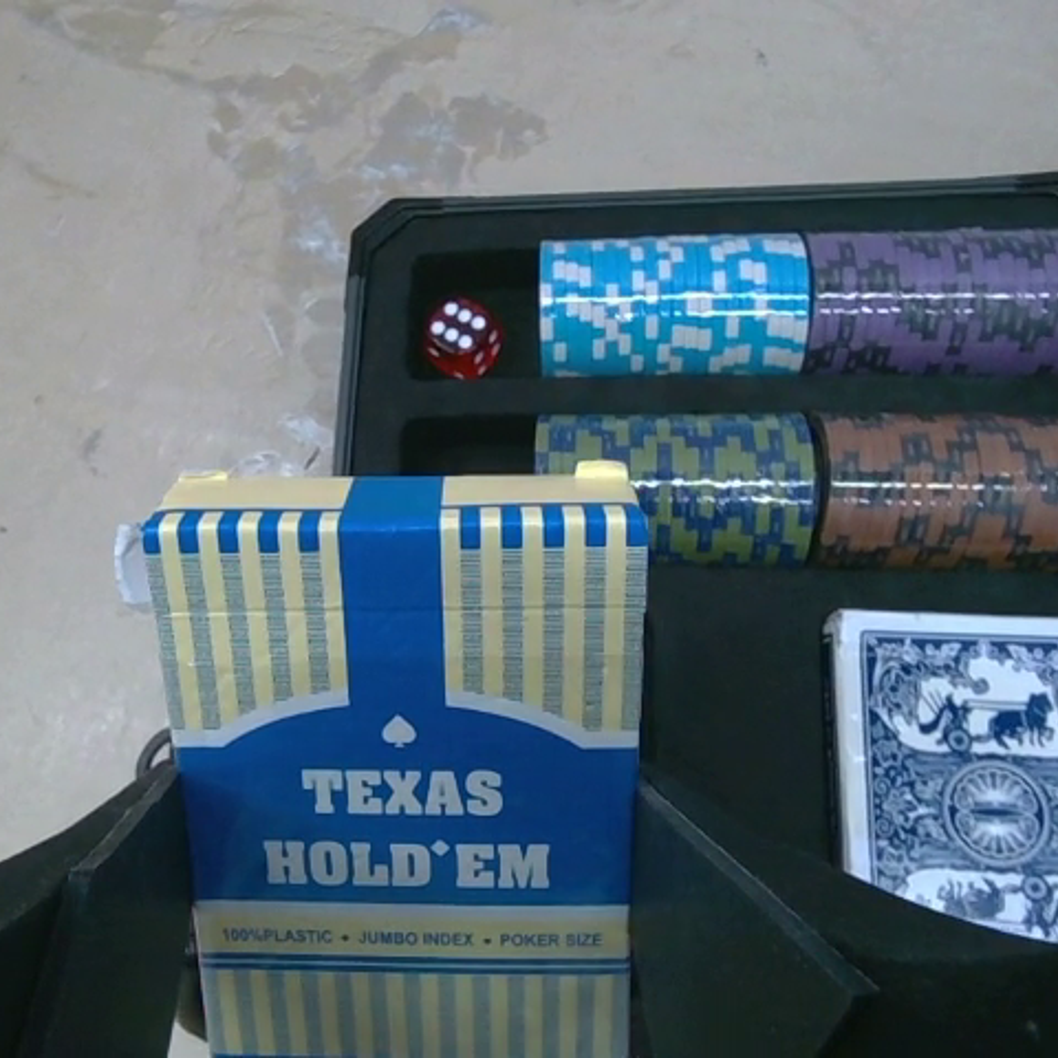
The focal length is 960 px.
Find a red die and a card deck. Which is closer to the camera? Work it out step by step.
Red die: pixel (459, 331), depth ≈ 27.4 cm
Card deck: pixel (997, 825), depth ≈ 21.0 cm
Depths: 21.0 < 27.4
Closer to the camera: card deck
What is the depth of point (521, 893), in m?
0.128
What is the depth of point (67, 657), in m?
0.318
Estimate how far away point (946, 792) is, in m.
0.213
